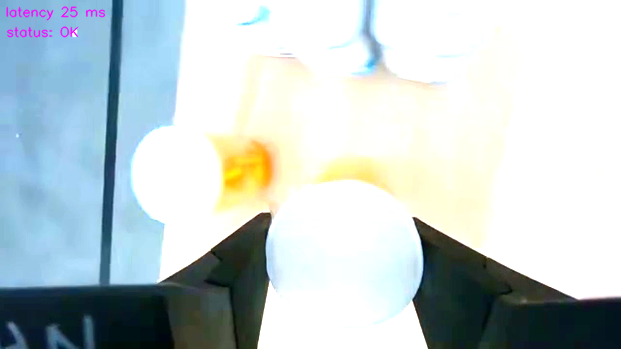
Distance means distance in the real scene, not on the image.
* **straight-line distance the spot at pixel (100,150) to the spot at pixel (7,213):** 0.839 meters
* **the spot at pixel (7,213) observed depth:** 1.755 meters
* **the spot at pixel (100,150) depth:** 1.476 meters
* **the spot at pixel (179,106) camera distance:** 0.210 meters
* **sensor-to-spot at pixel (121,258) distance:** 1.477 meters
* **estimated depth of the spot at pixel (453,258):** 0.073 meters
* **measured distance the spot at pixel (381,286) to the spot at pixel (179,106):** 0.184 meters
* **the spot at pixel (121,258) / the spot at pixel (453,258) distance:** 1.729 meters
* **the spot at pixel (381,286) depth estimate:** 0.083 meters
